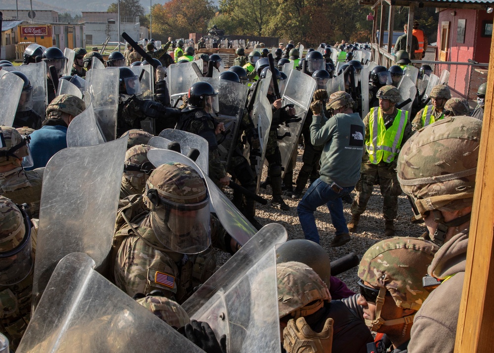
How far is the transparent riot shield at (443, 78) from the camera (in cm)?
1045.7
